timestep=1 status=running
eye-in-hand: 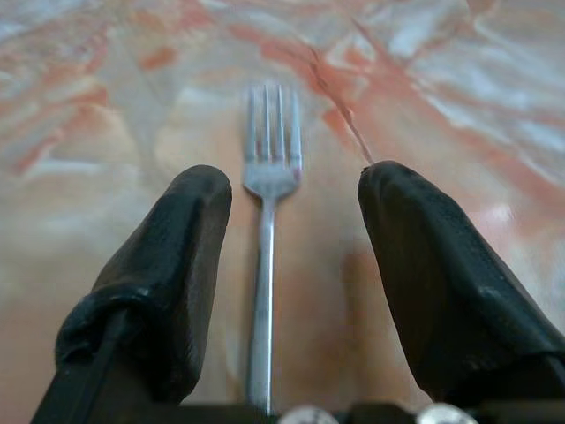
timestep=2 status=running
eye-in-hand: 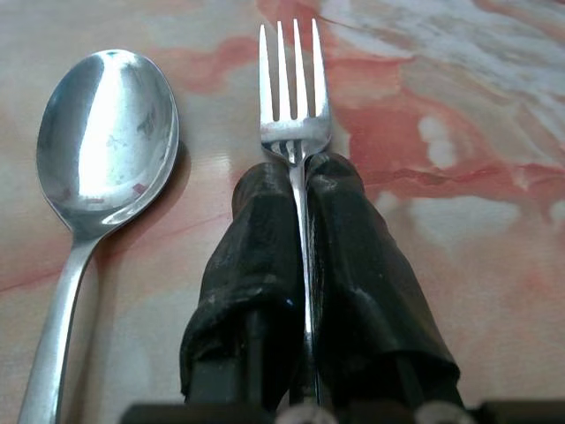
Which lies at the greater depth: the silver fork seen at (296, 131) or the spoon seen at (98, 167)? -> Probably the silver fork.
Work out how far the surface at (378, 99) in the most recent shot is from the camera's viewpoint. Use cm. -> About 13.5 cm from the camera.
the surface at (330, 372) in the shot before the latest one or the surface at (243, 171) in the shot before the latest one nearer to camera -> Pretty sure it's the surface at (330, 372) in the shot before the latest one.
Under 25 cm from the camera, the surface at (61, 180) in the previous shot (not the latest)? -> yes
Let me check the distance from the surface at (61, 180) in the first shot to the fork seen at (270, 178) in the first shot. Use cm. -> Around 8.1 cm, point to point.
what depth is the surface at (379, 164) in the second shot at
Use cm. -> Roughly 11.9 cm.
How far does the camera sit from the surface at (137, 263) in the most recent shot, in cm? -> About 9.3 cm.
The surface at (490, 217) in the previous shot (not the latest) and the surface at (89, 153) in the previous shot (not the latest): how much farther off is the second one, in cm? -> Depth difference is 3.3 cm.
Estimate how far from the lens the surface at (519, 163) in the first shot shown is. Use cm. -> Estimated at 12.9 cm.
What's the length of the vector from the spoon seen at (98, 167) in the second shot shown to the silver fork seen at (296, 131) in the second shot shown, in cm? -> My estimate is 6.4 cm.
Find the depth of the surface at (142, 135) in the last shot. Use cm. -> Roughly 10.7 cm.
